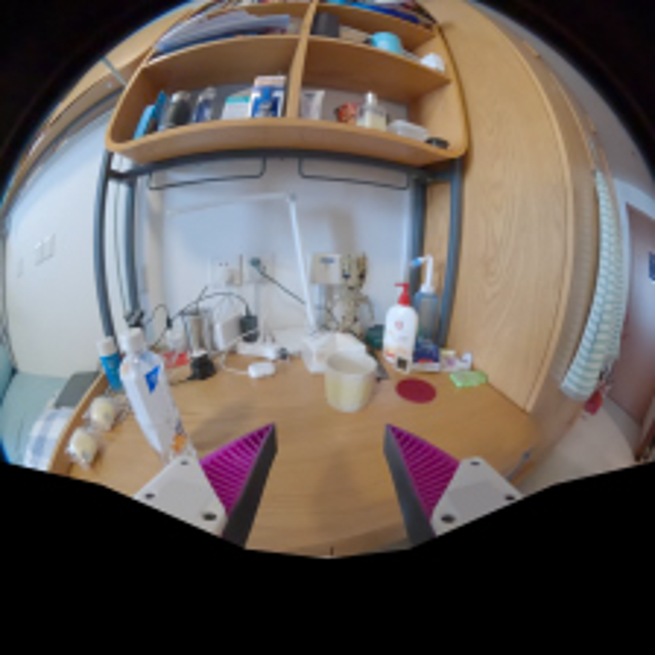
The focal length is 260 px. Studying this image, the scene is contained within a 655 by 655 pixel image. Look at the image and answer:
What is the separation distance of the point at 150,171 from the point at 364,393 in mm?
680

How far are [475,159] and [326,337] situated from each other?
0.579m

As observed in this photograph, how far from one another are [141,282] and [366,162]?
2.256 ft

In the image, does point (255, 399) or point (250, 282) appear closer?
point (255, 399)

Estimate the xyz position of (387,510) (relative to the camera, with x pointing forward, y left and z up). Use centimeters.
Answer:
(24.7, -7.2, -22.6)

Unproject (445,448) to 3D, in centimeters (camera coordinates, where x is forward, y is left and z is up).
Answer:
(33.8, -18.4, -19.3)

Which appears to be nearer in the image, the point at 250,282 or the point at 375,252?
the point at 250,282

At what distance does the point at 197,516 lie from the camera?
0.185 ft

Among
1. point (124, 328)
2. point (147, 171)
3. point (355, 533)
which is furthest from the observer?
point (124, 328)

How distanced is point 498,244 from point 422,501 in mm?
559

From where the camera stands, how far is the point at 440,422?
1.306ft

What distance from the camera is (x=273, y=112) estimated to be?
0.384 metres

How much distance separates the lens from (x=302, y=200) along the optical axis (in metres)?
0.635

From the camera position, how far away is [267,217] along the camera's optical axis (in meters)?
0.626

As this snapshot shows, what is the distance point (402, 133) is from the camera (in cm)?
44.1

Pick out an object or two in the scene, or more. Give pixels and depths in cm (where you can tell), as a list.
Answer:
- pale cup (349, 378): 40.4 cm
- cluttered wooden shelf (302, 118)
- white pump bottle (402, 326): 56.2 cm
- tabletop (323, 440): 36.9 cm
- wooden side panel (521, 220): 36.7 cm
- blue cap (106, 364)

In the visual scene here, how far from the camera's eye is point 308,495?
0.270 meters

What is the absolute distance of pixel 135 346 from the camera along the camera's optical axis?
0.213 meters
